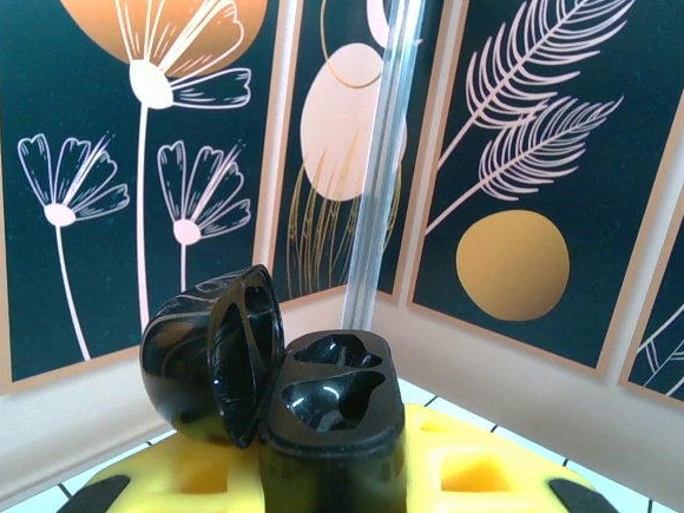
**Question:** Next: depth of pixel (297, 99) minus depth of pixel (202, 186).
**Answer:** The gap is 0.089m.

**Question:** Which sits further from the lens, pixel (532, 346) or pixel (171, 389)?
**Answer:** Looks like pixel (532, 346).

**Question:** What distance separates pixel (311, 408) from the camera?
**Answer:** Estimated at 0.074m.

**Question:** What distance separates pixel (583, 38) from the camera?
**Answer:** Roughly 0.643m.

